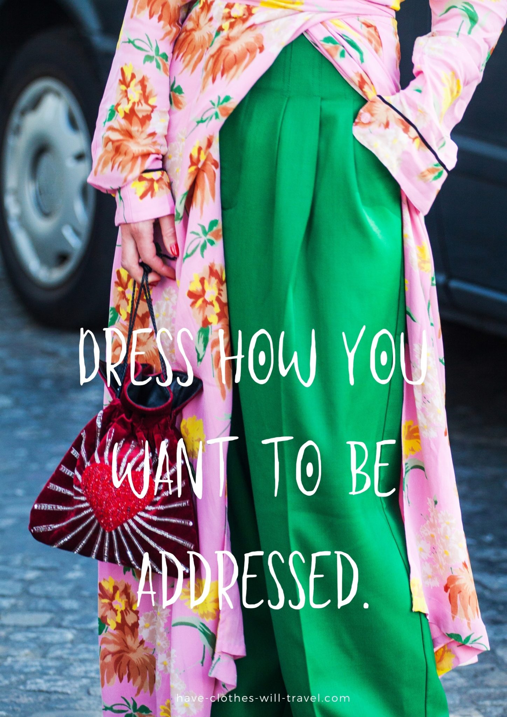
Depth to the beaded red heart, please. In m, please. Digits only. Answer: 1.98
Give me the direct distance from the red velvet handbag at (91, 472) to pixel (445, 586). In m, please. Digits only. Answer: 0.50
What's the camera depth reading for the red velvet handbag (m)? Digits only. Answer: 2.00
